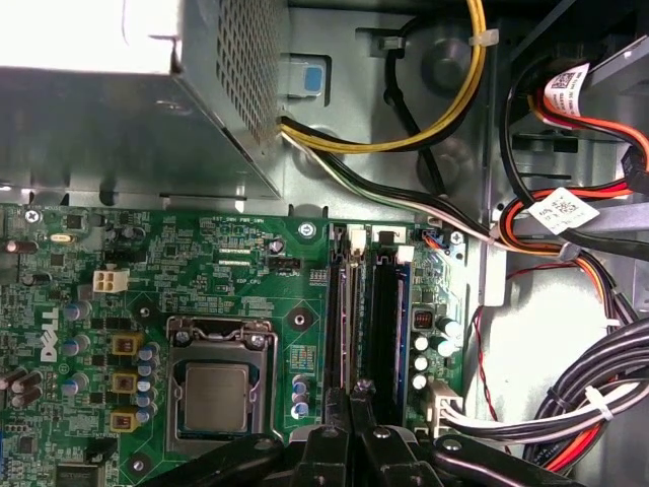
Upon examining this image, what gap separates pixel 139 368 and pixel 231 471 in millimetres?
122

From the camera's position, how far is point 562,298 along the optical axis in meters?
0.212

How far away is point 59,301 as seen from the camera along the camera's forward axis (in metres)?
0.194

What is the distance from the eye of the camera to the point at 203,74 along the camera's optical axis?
0.210 feet

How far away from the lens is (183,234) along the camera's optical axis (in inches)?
7.68

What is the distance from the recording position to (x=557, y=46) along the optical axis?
0.134 meters

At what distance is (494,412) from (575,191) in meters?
0.123

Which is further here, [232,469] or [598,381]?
[598,381]

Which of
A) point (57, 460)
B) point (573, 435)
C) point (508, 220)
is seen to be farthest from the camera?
point (57, 460)

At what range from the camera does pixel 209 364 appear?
7.49 inches

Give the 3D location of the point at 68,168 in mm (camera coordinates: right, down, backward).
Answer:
(-88, -28, -138)

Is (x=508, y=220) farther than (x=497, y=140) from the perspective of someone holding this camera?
No

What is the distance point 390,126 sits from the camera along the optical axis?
0.206m

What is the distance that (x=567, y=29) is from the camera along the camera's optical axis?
153 millimetres

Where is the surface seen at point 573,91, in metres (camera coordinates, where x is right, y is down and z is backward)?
(0.085, -0.053, -0.135)

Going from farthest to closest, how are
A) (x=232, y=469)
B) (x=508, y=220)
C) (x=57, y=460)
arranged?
(x=57, y=460) > (x=508, y=220) > (x=232, y=469)

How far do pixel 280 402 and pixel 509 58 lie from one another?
205mm

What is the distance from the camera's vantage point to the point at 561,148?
0.660 ft

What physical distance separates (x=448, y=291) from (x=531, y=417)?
0.284ft

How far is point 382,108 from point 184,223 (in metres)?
0.116

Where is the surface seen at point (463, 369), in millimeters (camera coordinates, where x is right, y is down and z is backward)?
(72, 62, -205)

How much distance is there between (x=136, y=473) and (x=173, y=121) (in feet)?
0.626
